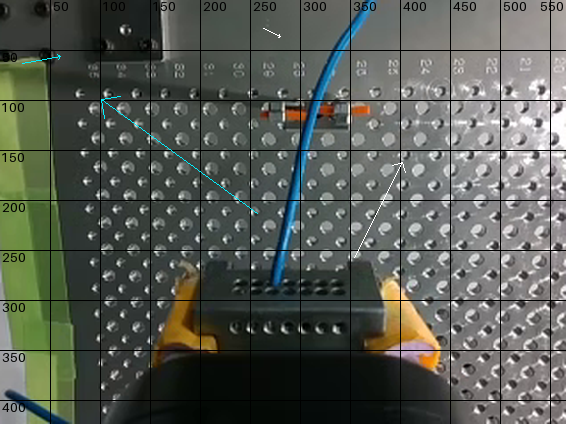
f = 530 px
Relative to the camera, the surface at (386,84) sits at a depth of 34.5 cm.
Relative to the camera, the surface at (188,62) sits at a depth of 35.6 cm.
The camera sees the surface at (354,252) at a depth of 37.0 cm.
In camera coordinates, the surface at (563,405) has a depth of 37.3 cm.
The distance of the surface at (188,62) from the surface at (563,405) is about 35.0 cm.
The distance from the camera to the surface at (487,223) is 35.4 cm.
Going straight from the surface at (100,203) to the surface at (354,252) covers 18.5 cm.
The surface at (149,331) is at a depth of 39.7 cm.
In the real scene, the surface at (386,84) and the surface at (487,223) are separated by 11.4 cm, point to point.
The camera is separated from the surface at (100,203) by 38.2 cm.
